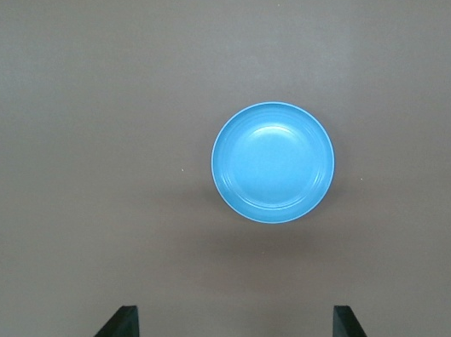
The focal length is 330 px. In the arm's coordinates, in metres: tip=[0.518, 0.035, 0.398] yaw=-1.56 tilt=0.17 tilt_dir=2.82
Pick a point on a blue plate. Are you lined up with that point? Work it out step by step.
Blue plate: at (273, 158)
Where the gripper would land: (264, 167)
Offset right in the image: about 0.015 m
Offset up in the image: about 0.013 m
Image right, in the arm's axes = (cos(yaw), sin(yaw)) = (cos(-1.56), sin(-1.56)) = (0.011, -1.000)
Image up, in the arm's axes = (-sin(yaw), cos(yaw)) = (1.000, 0.011)
Move = offset right * image right + offset up * image up = 0.015 * (0.011, -1.000) + 0.013 * (1.000, 0.011) = (0.013, -0.015) m
Target = tip + move = (0.518, 0.035) + (0.013, -0.015) = (0.531, 0.020) m
Length of the move = sqrt(0.013^2 + (-0.015)^2) = 0.01985 m
Lined up (within 0.02 m)? 0.01985 < 0.02, so yes
